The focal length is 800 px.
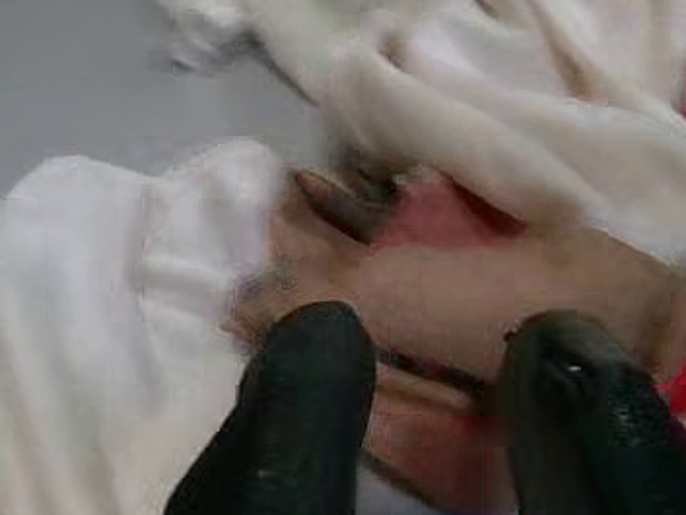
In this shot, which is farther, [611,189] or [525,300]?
[611,189]

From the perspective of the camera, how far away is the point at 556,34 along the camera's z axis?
0.661 feet

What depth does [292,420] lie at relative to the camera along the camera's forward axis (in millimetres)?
73

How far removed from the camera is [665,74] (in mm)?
195

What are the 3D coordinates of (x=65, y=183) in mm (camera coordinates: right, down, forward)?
(-82, -22, 236)

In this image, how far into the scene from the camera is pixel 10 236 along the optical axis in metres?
0.223

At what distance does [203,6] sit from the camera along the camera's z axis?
0.394 m

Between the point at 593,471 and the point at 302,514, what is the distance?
2.6cm

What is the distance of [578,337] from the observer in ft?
0.284

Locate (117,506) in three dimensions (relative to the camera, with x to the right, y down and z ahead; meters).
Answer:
(-0.050, 0.056, 0.175)

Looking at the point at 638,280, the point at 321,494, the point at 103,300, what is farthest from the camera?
the point at 103,300

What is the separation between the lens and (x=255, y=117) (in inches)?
12.96

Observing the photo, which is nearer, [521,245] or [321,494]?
[321,494]

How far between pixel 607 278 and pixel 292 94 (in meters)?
0.234

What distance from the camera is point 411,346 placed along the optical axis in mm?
139

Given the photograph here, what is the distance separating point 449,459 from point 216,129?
0.710 feet

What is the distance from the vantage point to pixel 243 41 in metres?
0.382

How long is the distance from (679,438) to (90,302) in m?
0.172

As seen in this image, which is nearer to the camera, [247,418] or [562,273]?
[247,418]

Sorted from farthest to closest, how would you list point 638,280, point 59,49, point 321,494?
point 59,49, point 638,280, point 321,494

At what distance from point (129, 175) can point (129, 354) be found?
5.9 cm

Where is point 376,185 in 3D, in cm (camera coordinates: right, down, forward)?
(0.9, -2.1, 23.0)
